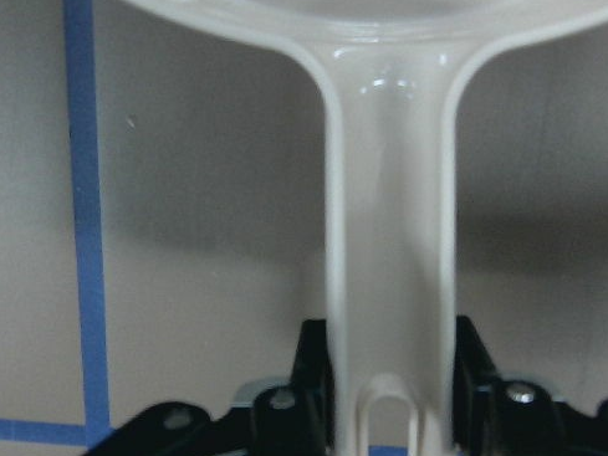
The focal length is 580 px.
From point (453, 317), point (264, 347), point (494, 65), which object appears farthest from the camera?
point (264, 347)

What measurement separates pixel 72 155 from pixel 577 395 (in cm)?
20.3

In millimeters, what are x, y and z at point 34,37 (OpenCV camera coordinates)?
(-92, -65, 204)

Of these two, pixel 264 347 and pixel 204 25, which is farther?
pixel 264 347

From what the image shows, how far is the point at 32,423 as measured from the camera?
0.226 metres

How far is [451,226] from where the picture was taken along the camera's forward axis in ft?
0.482

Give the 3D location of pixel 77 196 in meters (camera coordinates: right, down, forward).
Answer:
(-0.081, -0.011, 0.211)

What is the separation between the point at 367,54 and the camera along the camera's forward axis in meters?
0.154

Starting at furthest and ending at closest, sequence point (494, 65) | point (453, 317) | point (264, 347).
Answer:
point (264, 347) > point (494, 65) > point (453, 317)

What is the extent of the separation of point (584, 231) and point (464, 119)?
0.193 ft

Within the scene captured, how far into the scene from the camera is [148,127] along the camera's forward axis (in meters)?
0.205

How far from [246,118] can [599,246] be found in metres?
0.133

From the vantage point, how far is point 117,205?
0.210m

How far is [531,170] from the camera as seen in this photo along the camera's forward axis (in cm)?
19.6

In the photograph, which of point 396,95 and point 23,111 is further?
point 23,111

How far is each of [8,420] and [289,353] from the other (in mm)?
112

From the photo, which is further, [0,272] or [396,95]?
[0,272]

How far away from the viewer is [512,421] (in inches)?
3.83

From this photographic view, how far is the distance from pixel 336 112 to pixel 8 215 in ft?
0.446

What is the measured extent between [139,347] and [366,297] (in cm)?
10.5

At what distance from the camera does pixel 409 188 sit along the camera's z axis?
153 millimetres

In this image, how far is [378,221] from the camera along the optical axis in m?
0.153

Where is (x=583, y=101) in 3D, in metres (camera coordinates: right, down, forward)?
(0.096, -0.043, 0.191)
